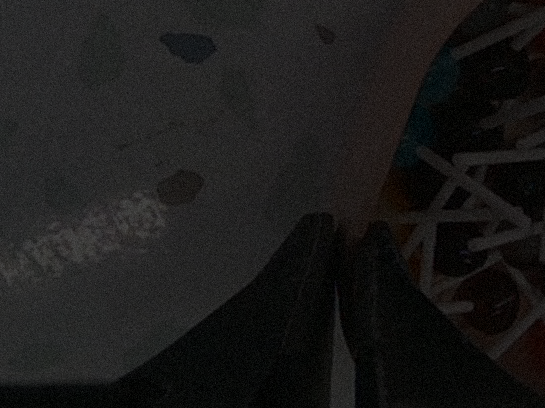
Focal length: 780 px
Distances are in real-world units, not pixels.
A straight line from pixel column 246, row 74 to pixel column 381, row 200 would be 4 cm long.
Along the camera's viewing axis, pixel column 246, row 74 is 17 cm out.
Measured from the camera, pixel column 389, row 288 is 10 cm away.
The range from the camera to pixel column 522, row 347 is 18 cm.
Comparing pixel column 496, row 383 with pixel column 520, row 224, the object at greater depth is pixel column 520, row 224.
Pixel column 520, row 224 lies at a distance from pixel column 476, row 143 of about 2 cm.
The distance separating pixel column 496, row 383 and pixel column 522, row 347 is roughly 12 cm.
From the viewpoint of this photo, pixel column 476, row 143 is 16 cm away.
